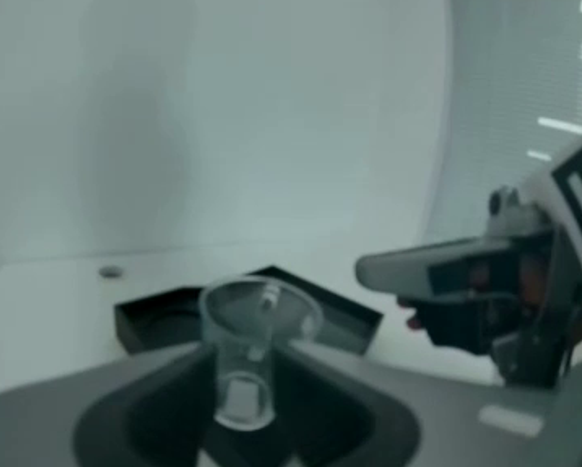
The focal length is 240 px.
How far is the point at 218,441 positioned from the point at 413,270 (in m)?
0.174

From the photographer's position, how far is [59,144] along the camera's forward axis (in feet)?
0.910

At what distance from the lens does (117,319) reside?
216 millimetres

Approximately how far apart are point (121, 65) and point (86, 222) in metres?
0.296

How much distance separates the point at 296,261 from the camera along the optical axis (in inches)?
24.12

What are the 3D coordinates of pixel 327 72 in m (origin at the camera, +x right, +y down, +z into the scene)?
(0.133, -0.507, 0.701)

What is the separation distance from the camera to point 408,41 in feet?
2.823

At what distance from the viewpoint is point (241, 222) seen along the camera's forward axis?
637mm

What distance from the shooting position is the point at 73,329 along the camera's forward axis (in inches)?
8.06

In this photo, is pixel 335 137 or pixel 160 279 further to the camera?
pixel 335 137

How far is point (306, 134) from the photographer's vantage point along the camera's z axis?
2.341 feet

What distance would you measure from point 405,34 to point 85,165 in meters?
1.257

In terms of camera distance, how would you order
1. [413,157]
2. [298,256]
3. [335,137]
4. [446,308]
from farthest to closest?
1. [413,157]
2. [335,137]
3. [298,256]
4. [446,308]

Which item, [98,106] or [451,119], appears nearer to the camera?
[98,106]

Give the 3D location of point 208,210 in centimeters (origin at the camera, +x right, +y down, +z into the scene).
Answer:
(-19.2, -5.4, 55.2)

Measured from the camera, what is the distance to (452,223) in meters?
0.878

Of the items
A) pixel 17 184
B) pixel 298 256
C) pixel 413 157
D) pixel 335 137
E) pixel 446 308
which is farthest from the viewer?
pixel 413 157

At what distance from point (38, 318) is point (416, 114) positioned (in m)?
1.223

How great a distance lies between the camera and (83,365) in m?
0.171

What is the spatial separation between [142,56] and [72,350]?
0.482 metres

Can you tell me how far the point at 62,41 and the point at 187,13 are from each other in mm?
250

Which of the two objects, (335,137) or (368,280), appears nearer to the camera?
(368,280)

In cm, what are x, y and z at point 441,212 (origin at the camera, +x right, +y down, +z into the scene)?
(58.0, -7.6, 90.2)
